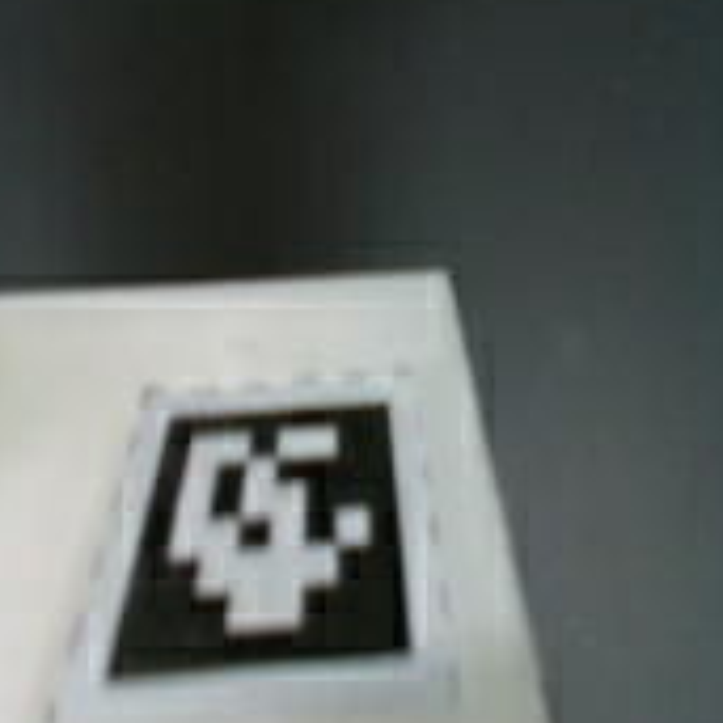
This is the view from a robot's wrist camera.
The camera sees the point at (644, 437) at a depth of 14.8 cm.
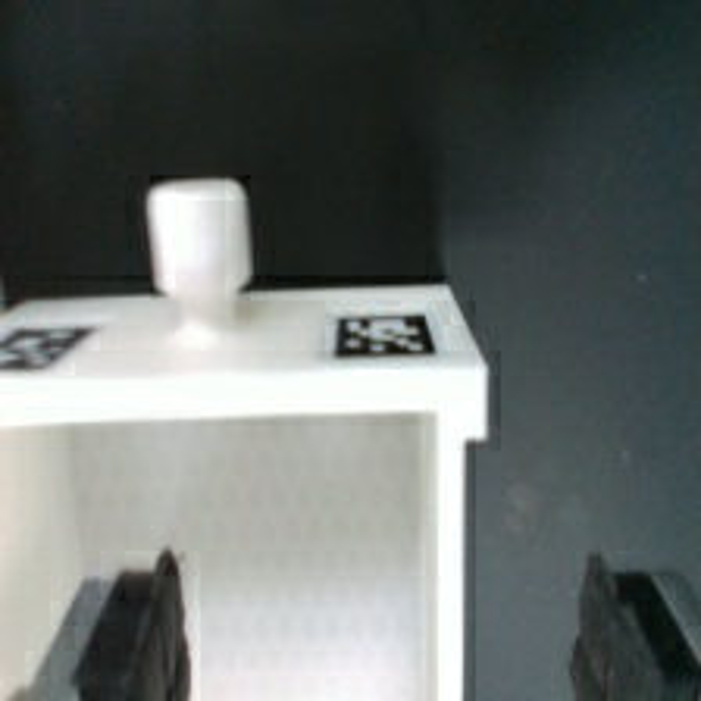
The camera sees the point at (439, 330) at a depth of 10.2 cm.
